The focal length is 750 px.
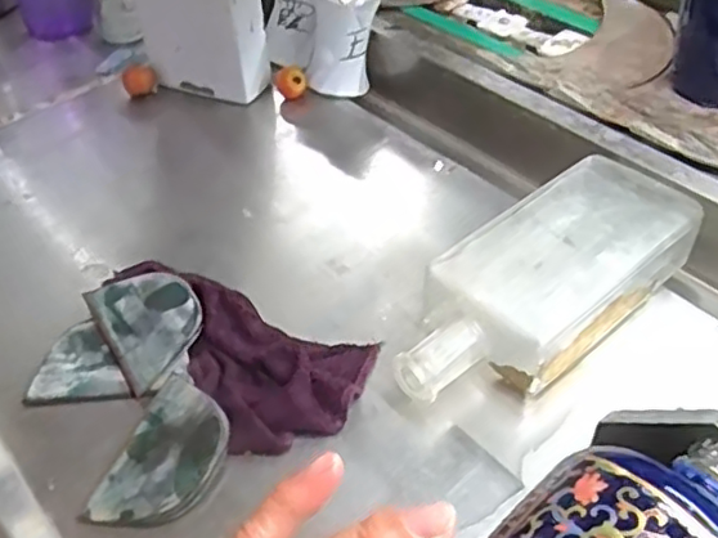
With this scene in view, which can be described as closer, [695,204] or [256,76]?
[695,204]

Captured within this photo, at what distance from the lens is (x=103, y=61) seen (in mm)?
738

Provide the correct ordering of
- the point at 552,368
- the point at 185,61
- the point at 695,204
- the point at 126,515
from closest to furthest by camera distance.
1. the point at 126,515
2. the point at 552,368
3. the point at 695,204
4. the point at 185,61

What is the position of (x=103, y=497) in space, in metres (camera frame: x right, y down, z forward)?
(-0.133, 0.119, 0.389)

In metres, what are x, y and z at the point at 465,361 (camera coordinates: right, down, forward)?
(0.060, 0.052, 0.424)

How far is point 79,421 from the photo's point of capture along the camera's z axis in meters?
0.43

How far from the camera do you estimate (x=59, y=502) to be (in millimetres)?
390

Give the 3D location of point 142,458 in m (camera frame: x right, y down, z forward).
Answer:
(-0.116, 0.101, 0.399)

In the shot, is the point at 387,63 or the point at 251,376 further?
the point at 387,63

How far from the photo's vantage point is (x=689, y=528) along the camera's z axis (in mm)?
218

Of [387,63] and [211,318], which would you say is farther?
[387,63]

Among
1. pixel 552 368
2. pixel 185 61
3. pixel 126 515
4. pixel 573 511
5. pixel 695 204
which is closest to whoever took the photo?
pixel 573 511

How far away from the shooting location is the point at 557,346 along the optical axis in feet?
1.36

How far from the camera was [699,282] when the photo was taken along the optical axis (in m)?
0.51

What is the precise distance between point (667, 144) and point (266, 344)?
0.33 m

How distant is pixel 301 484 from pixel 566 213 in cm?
30.0

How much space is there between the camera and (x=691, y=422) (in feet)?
0.90

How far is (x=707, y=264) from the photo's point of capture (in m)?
0.51

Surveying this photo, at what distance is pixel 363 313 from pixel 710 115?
1.072 feet

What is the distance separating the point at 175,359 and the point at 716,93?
0.47 m

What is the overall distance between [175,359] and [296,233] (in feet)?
0.46

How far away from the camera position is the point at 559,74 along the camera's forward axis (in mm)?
636
